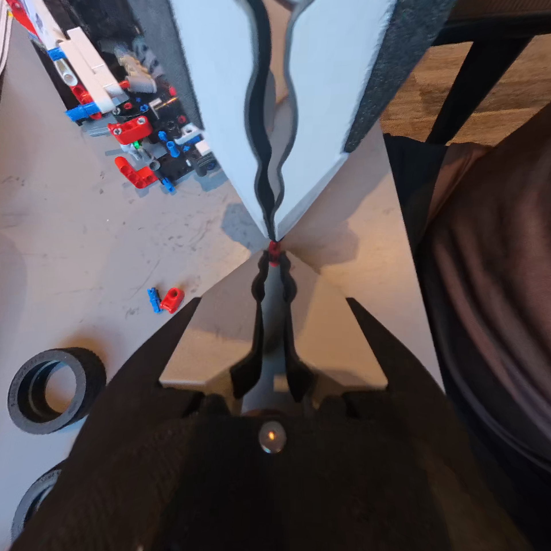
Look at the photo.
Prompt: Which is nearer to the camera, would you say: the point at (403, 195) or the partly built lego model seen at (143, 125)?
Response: The closer one is the partly built lego model seen at (143, 125).

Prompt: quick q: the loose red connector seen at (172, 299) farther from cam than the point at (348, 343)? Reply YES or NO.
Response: YES

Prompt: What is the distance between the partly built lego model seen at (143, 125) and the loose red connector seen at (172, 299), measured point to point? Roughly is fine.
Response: I'd say 11 centimeters.

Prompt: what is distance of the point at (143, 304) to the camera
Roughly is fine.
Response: Approximately 15 centimeters.

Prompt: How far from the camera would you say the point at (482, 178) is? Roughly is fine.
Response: The camera is 19 centimeters from the point at (482, 178).

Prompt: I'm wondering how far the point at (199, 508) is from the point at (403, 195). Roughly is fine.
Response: Straight line: 30 centimeters.

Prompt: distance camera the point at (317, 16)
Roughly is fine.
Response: It's 6 centimeters away.

